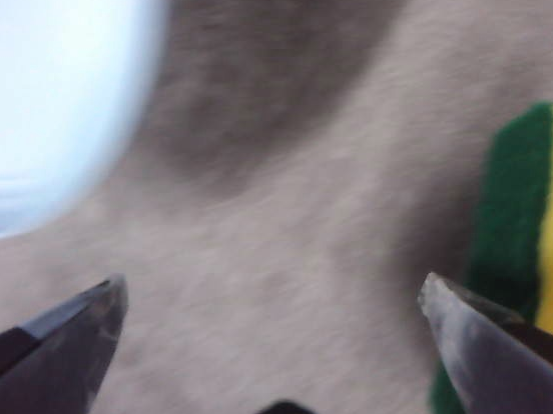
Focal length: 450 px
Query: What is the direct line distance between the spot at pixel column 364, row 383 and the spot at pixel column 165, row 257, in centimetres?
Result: 12 centimetres.
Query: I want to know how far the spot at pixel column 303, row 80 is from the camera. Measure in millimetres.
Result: 229 millimetres.
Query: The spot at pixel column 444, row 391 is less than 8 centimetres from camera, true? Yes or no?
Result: No.
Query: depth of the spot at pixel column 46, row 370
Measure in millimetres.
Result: 92 millimetres.
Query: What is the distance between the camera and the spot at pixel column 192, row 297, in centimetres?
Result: 24 centimetres.
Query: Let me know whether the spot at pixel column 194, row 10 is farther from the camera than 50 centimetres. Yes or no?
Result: No.
